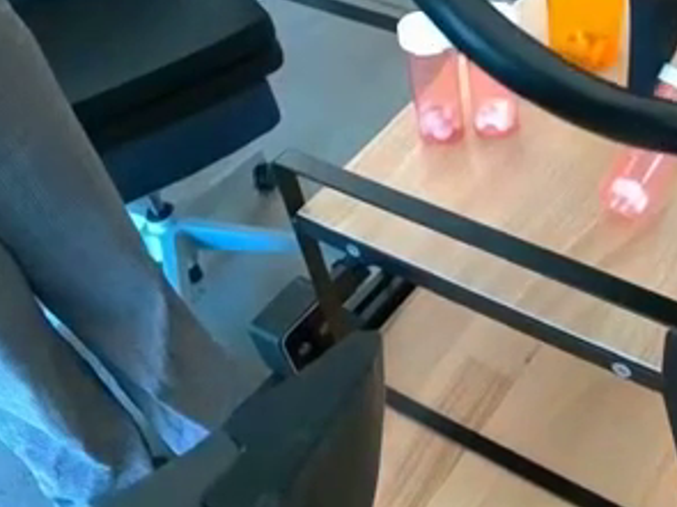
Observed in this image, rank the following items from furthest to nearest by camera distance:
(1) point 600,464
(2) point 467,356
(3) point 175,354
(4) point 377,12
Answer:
1. (4) point 377,12
2. (3) point 175,354
3. (2) point 467,356
4. (1) point 600,464

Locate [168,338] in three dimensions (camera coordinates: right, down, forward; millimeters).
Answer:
(-225, 115, 1067)

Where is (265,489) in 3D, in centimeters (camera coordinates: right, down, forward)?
(-0.6, 1.9, 6.3)

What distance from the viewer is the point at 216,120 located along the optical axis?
44.71 inches

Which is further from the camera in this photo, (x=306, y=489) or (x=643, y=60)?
(x=643, y=60)

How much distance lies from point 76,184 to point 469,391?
1.955ft

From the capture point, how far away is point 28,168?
82.2cm

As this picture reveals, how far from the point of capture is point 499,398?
1.396 ft

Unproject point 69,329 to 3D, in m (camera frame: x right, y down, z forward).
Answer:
(-0.333, 0.096, 1.012)

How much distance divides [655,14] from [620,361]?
13.0 cm

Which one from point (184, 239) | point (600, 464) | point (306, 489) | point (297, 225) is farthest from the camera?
point (184, 239)

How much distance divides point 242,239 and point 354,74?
72.6 centimetres

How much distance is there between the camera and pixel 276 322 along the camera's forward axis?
426mm

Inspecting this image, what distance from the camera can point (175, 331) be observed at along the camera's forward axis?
3.543ft

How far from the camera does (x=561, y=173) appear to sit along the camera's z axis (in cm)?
33.1

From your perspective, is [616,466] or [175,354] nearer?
[616,466]

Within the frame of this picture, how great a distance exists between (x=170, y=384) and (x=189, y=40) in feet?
1.618

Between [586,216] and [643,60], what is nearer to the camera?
[643,60]

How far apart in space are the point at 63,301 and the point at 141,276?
9.3cm

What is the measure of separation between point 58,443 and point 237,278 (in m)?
0.554

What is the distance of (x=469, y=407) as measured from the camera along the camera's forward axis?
0.427 metres

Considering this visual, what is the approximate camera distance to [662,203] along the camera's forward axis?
0.305 m

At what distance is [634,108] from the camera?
0.103 m
